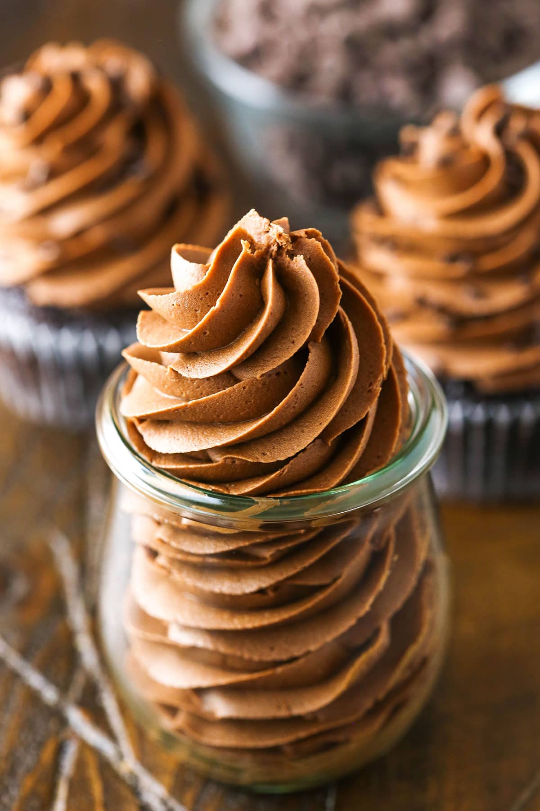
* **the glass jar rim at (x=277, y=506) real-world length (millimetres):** 65
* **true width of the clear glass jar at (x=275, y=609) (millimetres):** 72
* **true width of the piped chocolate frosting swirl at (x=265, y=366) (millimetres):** 60
